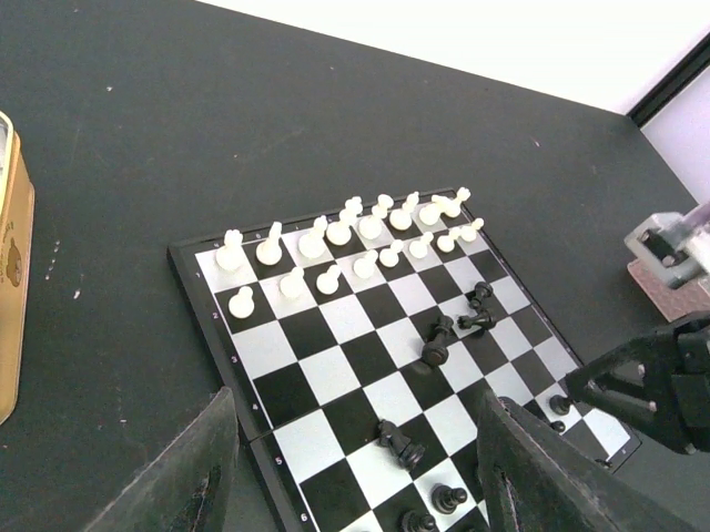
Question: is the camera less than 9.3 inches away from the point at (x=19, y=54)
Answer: no

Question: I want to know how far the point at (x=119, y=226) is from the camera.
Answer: 11.9 inches

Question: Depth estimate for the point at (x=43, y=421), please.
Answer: 8.9 inches

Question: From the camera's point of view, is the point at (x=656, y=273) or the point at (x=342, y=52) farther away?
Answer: the point at (x=342, y=52)

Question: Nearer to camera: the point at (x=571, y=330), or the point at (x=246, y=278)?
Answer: the point at (x=246, y=278)

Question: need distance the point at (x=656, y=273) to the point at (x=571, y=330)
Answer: 7.1 inches

